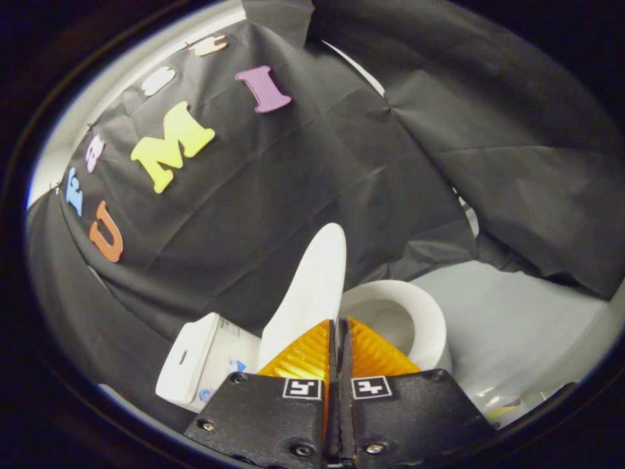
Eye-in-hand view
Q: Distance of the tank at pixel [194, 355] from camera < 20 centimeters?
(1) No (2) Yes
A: 1
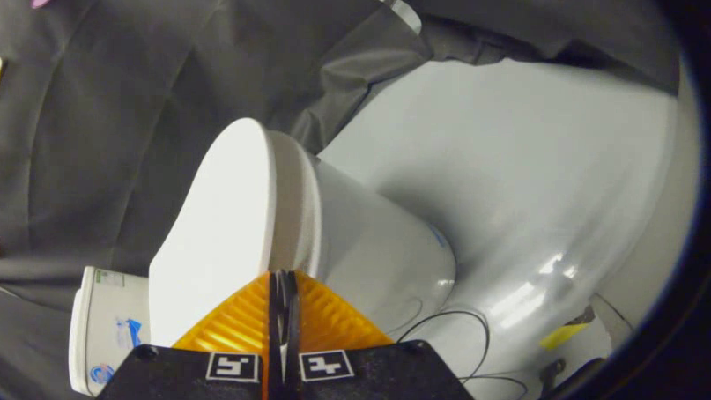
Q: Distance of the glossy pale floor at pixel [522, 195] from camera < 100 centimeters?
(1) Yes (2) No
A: 1
